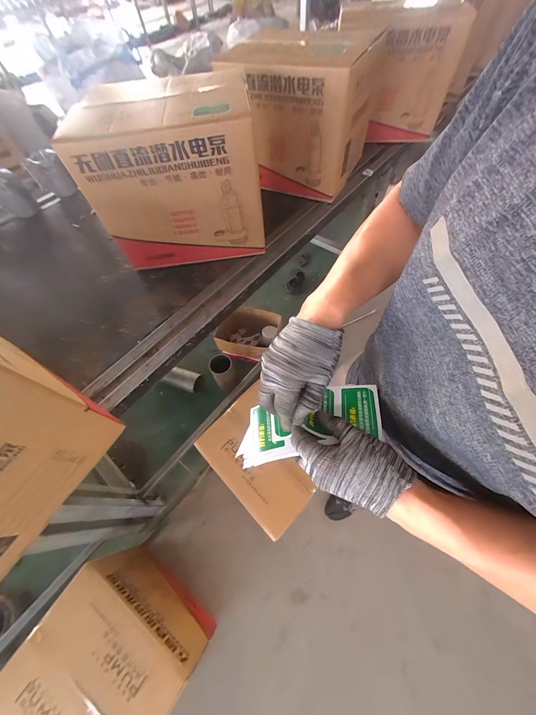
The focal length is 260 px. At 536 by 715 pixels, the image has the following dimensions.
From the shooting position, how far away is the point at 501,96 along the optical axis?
0.642 ft

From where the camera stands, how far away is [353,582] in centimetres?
101.8

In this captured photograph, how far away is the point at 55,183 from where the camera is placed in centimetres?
107.6

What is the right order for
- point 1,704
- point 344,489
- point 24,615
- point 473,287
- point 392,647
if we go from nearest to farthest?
1. point 473,287
2. point 344,489
3. point 1,704
4. point 24,615
5. point 392,647

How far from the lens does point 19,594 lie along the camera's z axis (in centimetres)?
100.0

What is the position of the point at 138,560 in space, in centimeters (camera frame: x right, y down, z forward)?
(-50.6, 79.3, 101.3)

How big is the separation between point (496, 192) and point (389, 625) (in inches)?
55.50

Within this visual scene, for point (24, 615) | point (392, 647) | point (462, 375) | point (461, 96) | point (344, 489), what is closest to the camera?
point (462, 375)

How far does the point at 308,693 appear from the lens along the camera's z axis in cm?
92.4

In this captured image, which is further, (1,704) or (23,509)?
(1,704)

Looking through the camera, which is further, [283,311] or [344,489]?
[283,311]

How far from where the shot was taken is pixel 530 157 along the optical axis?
6.52 inches

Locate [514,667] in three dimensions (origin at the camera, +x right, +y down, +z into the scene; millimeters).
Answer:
(836, 1050, 877)

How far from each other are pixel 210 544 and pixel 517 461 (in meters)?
1.25

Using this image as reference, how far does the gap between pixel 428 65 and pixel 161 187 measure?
107.3 centimetres

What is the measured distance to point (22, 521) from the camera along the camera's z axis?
0.46m

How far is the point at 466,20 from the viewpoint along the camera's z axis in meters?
0.86

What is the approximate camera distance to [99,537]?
34.86 inches

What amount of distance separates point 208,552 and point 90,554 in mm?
442

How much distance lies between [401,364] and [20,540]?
705 millimetres

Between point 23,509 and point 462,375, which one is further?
point 23,509

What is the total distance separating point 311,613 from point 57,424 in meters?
1.15

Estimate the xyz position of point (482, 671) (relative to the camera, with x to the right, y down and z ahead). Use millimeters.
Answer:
(735, 1076, 889)
